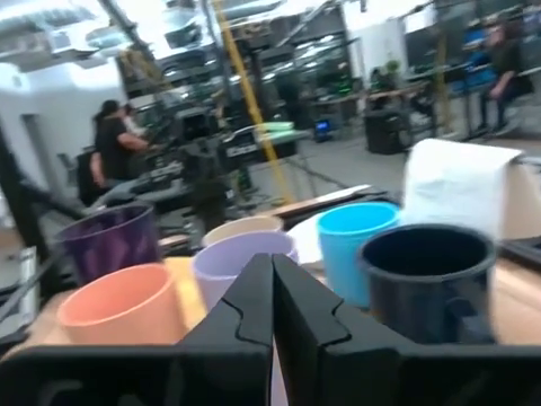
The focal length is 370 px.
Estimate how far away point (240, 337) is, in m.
0.061
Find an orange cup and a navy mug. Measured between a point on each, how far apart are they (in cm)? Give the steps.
Orange cup: at (116, 325), depth ~ 21.6 cm
Navy mug: at (427, 261), depth ~ 33.0 cm
Difference across the image ~ 24.3 cm
Depth difference = 33.0 - 21.6 = 11.4 cm
Total distance = sqrt(difference across the image**2 + depth difference**2) = sqrt(24.3**2 + 11.4**2) = 26.8 cm
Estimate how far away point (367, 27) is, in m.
5.147
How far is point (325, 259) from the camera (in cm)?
38.5
